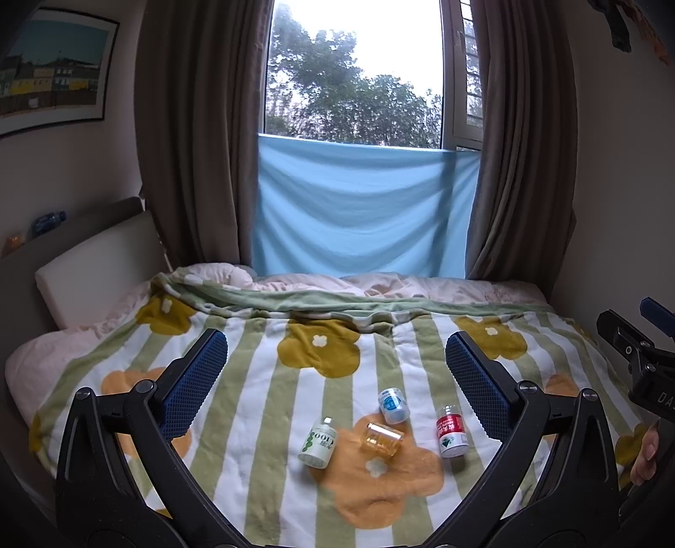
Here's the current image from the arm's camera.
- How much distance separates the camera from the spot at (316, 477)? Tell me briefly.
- Its depth is about 382 mm.
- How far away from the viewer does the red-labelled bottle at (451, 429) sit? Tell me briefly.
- I'd say 427 mm.
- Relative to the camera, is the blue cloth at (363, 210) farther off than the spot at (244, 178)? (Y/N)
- Y
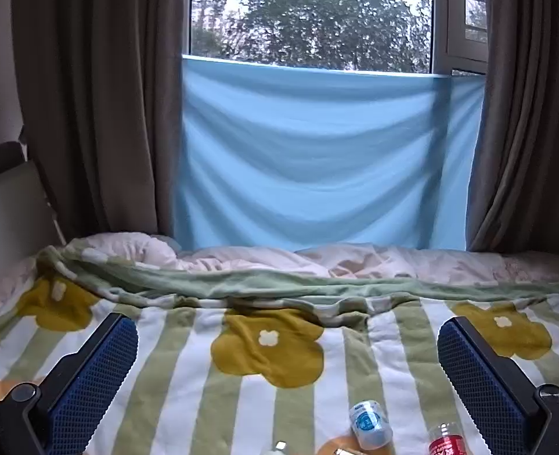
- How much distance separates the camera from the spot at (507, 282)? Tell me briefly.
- Its depth is about 927 mm.
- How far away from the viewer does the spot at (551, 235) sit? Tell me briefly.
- I'd say 1078 mm.
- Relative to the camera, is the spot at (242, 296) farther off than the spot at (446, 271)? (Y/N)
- N
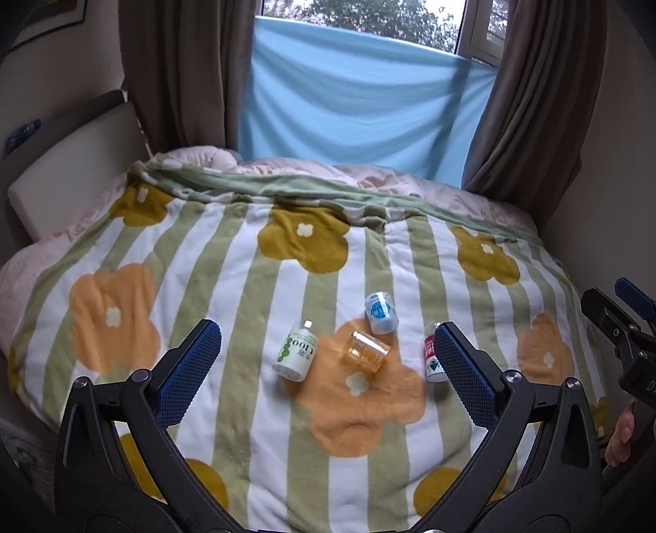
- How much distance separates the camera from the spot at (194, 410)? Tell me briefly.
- Its depth is about 344 mm.
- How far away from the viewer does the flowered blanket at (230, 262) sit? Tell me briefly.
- I'd say 578 mm.
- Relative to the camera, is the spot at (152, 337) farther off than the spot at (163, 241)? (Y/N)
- N
